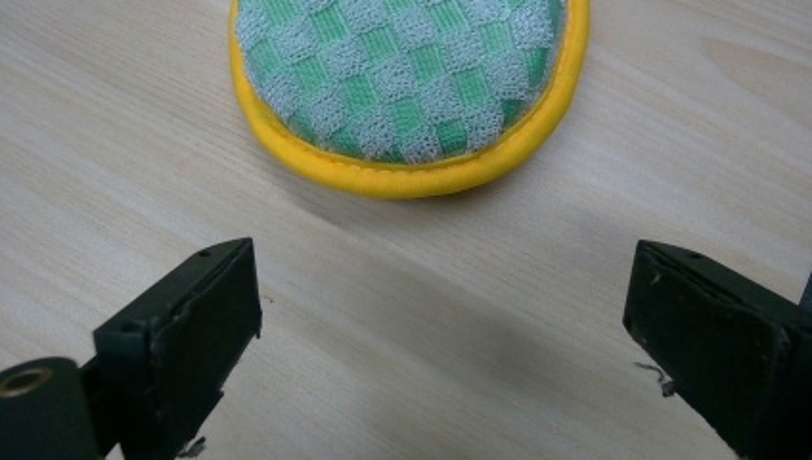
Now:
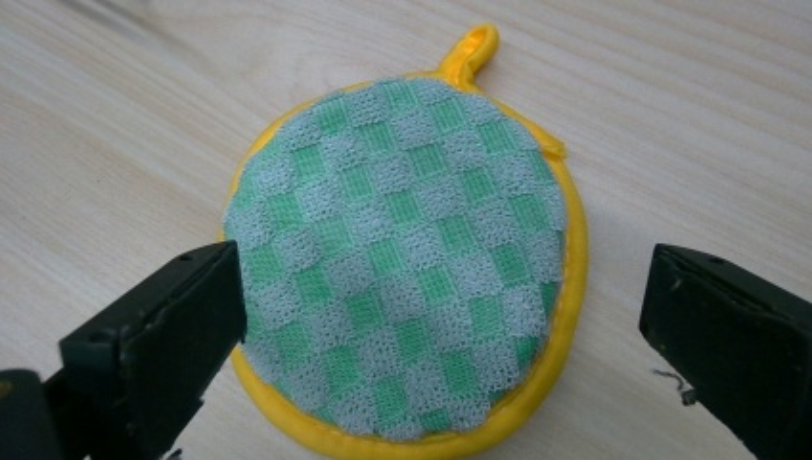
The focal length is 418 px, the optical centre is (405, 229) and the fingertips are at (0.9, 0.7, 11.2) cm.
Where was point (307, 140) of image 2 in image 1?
out of view
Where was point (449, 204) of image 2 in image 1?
out of view
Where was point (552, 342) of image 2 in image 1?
[557, 83]
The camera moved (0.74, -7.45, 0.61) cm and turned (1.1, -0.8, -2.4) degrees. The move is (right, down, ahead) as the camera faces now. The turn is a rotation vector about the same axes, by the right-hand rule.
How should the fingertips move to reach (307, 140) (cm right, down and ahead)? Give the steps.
Match in image 1: out of view, so can't triangulate
Depth ≈ 12.2 cm
Right of the camera = (x - centre x) × depth / focal length = (307 - 405) × 12.2 / 418 = -2.9 cm
Down from the camera = (y - centre y) × depth / focal length = (140 - 229) × 12.2 / 418 = -2.6 cm
From the fingertips = (right, down, depth) - fingertips = (-2.9, -2.6, 12.2) - (0.9, 0.7, 11.2) = (-3.8, -3.3, 1.0) cm
Between the fingers? no
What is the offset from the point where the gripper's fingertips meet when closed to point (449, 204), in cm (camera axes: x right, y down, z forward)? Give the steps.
Match in image 1: out of view, so can't triangulate
Depth ≈ 11.8 cm
Right of the camera = (x - centre x) × depth / focal length = (449 - 405) × 11.8 / 418 = 1.2 cm
Down from the camera = (y - centre y) × depth / focal length = (204 - 229) × 11.8 / 418 = -0.7 cm
From the fingertips = (right, down, depth) - fingertips = (1.2, -0.7, 11.8) - (0.9, 0.7, 11.2) = (0.3, -1.4, 0.6) cm
Between the fingers? maybe
